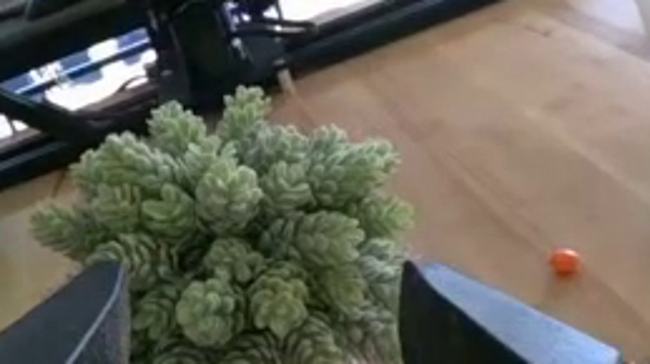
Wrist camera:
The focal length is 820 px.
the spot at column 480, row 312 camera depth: 4 inches.
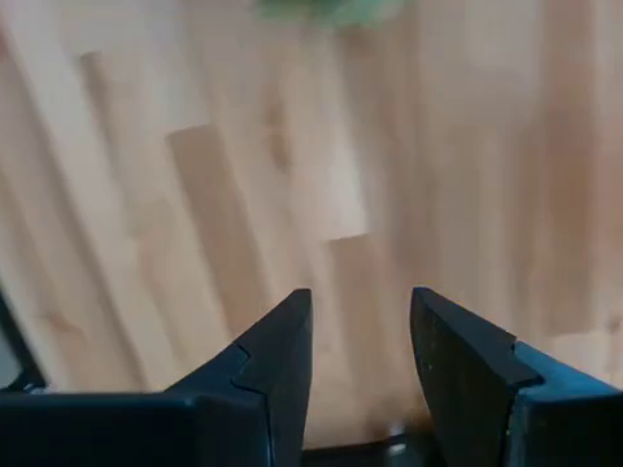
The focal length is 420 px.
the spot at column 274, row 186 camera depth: 12 inches.
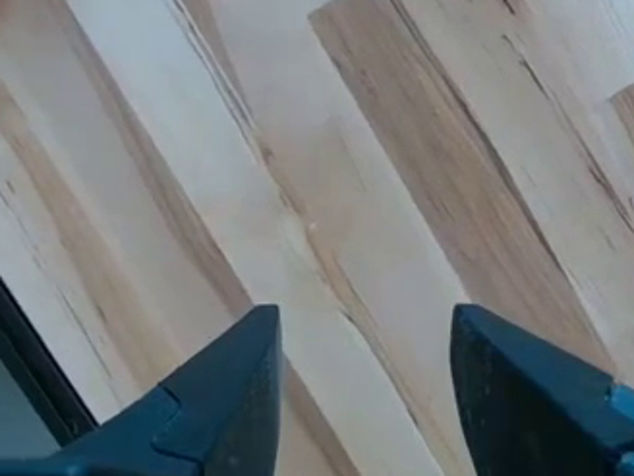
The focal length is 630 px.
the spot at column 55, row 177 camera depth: 11 inches.
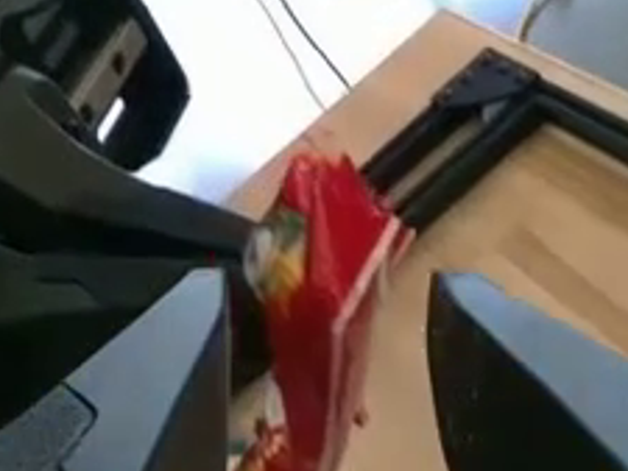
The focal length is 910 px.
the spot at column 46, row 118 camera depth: 7 inches.
